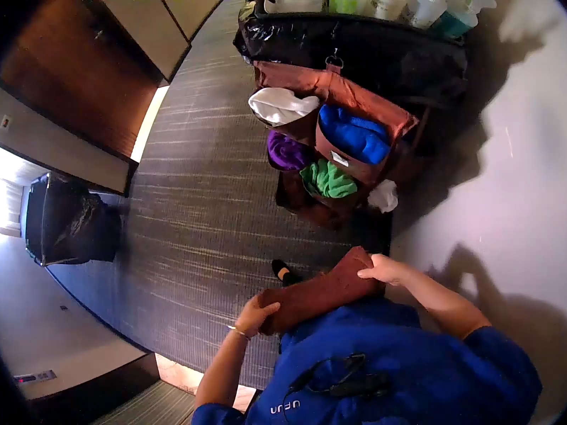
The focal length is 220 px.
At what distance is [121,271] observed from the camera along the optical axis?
4.440ft

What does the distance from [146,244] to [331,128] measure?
1.532 metres

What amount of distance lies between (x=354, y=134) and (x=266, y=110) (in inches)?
7.74

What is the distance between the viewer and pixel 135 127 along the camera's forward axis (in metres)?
1.552

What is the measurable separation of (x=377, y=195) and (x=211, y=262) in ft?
3.504

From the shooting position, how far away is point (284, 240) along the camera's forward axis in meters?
1.283

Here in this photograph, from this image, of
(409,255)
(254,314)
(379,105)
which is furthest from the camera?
(409,255)

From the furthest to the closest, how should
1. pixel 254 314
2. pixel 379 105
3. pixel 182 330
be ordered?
pixel 182 330, pixel 254 314, pixel 379 105

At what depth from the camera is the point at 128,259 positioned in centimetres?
135.6

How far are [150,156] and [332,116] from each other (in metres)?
1.680

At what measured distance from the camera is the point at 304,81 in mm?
399

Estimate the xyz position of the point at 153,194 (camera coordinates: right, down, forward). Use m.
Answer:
(-1.020, -0.133, 1.480)

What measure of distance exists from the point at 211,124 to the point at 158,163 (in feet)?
1.745

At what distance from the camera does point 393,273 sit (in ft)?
1.303

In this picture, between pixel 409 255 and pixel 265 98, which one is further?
pixel 409 255

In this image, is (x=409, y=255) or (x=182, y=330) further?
(x=182, y=330)

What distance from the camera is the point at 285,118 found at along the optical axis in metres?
0.446

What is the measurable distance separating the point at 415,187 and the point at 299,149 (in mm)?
444

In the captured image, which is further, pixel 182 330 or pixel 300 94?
pixel 182 330

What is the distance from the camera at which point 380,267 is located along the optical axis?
42.3 cm

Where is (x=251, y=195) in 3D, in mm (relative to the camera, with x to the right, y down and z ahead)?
(-207, -105, 1382)

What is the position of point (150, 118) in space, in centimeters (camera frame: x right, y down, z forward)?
(-124.1, -85.6, 160.0)

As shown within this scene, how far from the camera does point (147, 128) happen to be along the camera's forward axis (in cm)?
159.7
